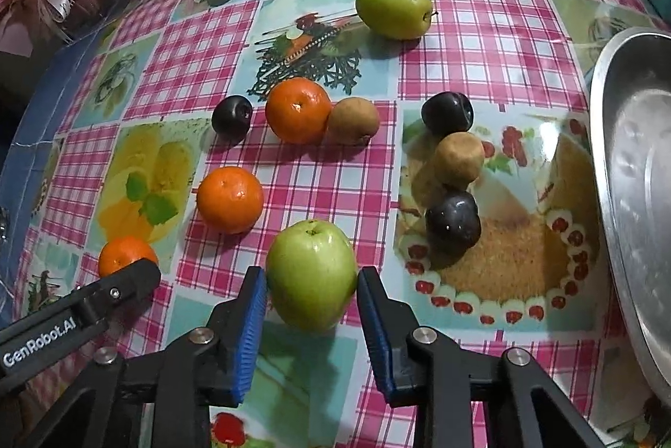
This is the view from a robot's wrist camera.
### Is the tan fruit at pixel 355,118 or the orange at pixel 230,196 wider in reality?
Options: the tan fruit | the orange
the orange

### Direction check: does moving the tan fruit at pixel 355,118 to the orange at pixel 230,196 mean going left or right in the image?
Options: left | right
left

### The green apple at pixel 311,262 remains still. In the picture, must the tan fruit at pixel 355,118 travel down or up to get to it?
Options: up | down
down

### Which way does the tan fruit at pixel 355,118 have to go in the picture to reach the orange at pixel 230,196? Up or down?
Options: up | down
down

